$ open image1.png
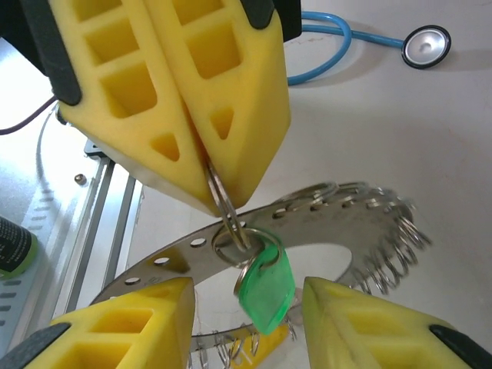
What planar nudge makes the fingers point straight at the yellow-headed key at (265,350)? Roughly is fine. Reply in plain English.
The sideways and vertical offset from the gripper's axis to the yellow-headed key at (265,350) is 1 cm right and 12 cm down.
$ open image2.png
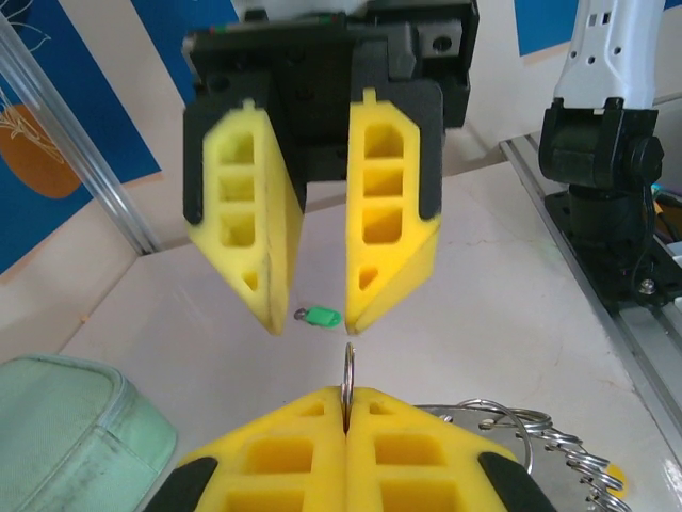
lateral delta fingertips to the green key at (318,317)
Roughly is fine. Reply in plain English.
To be in line with the green key at (318,317), the fingertips should slide 3 cm left.
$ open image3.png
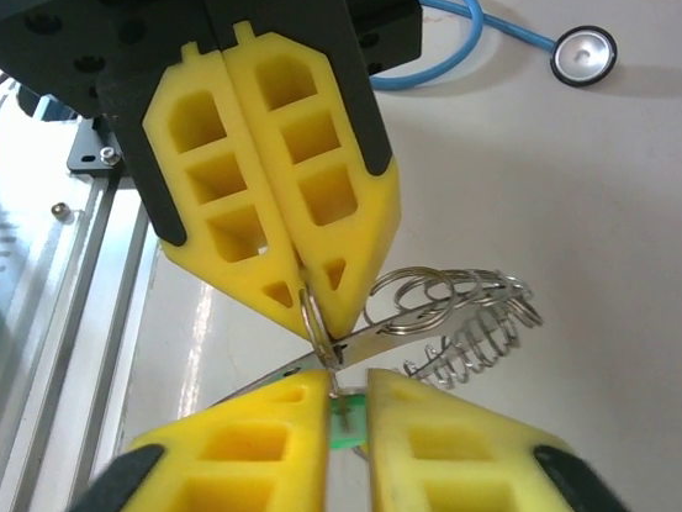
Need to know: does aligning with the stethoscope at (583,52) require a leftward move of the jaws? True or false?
false
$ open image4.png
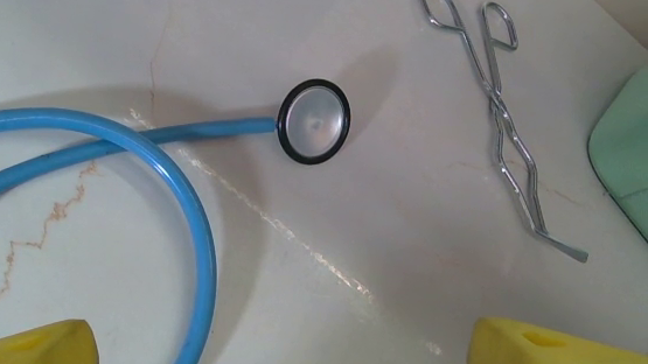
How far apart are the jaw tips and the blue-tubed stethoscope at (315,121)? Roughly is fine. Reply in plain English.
Measured from the fingertips, the blue-tubed stethoscope at (315,121) is 16 cm away.
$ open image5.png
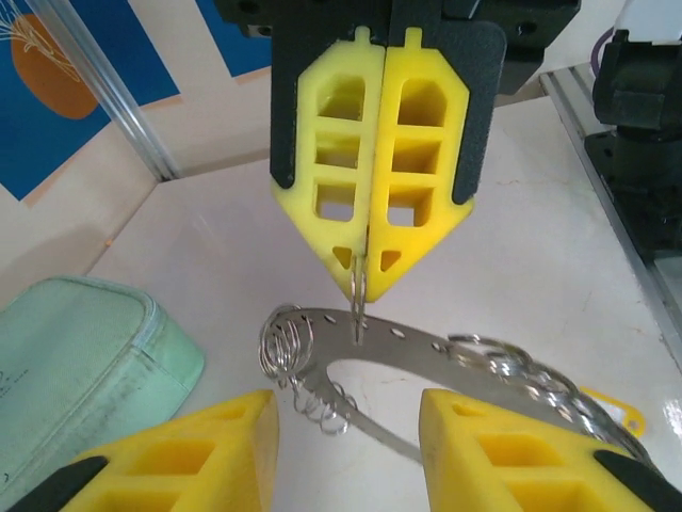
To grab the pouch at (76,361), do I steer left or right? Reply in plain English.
Relative to my fingers, the pouch at (76,361) is on my left.
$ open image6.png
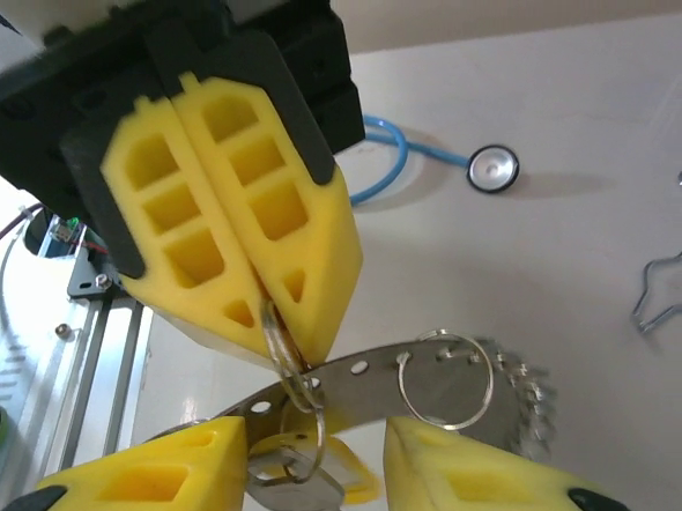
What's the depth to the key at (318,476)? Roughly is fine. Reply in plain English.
From where the picture was taken, the key at (318,476) is about 10 cm away.
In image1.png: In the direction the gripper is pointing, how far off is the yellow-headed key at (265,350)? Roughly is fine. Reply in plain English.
Ignoring sideways offset, the yellow-headed key at (265,350) is ahead of the fingertips along the gripper's axis by 6 cm.
